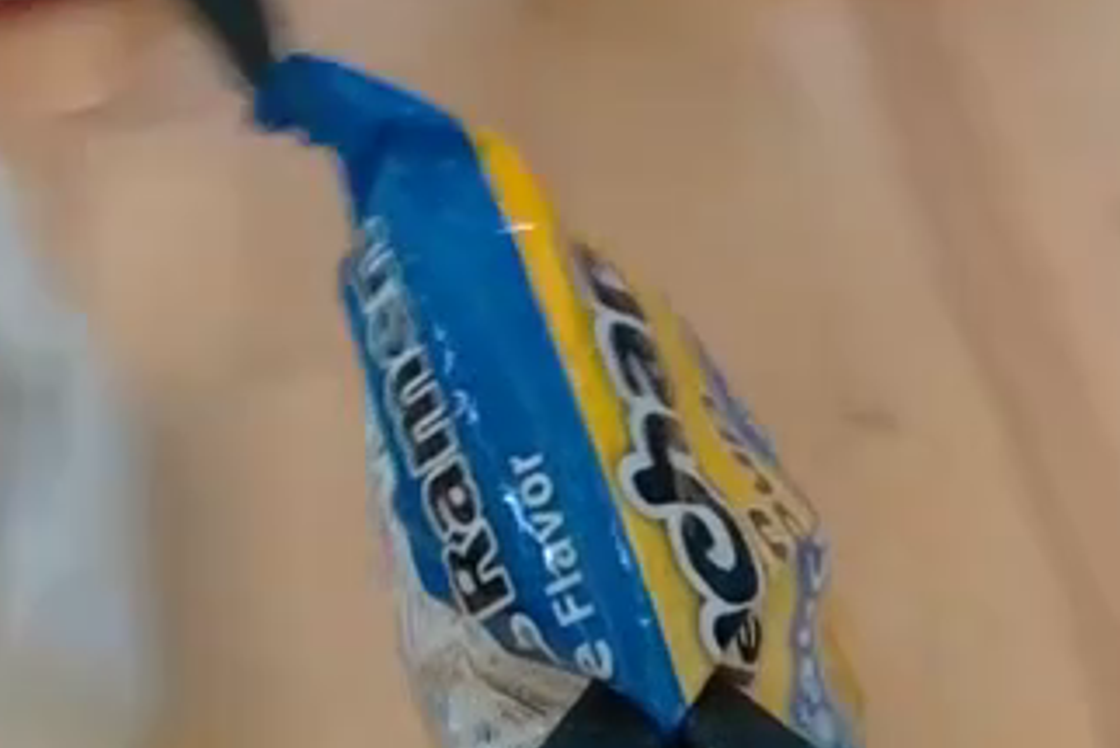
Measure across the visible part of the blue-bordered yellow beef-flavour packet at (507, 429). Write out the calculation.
Real size ~ 3.8 cm
Endpoints: (372, 467), (718, 372)
Size in pixels = sqrt((718 - 372)**2 + (467 - 372)**2) = 359 px
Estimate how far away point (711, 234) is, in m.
0.308
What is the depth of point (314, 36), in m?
0.362
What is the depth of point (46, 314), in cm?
23.4
